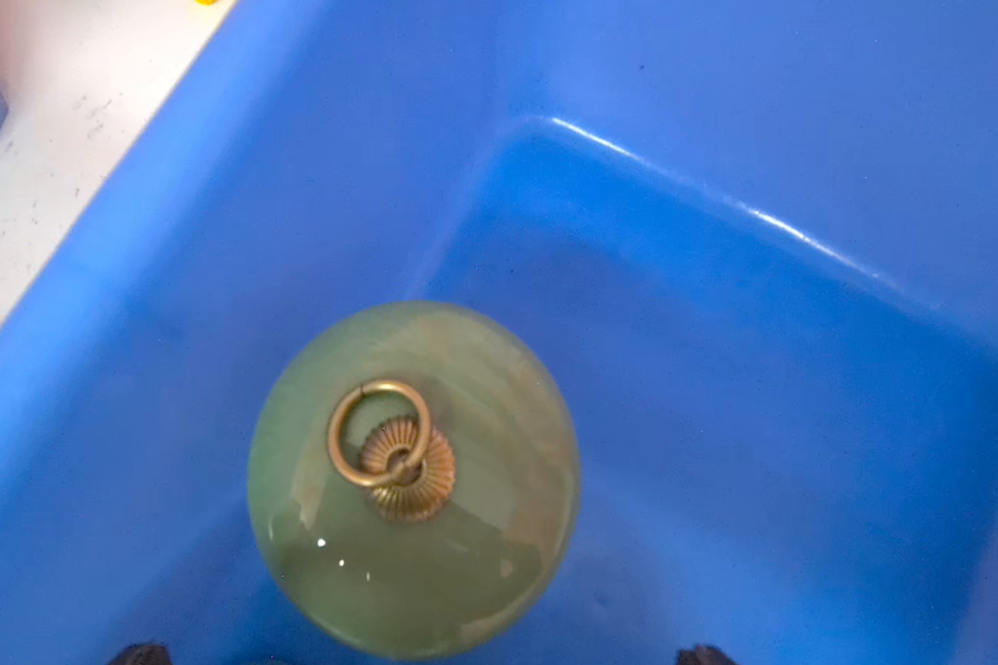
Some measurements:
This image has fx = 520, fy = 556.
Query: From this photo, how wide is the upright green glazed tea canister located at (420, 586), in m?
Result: Around 0.080 meters, I'd say.
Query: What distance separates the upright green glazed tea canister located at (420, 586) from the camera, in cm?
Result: The upright green glazed tea canister located at (420, 586) sits about 11.6 centimeters away.
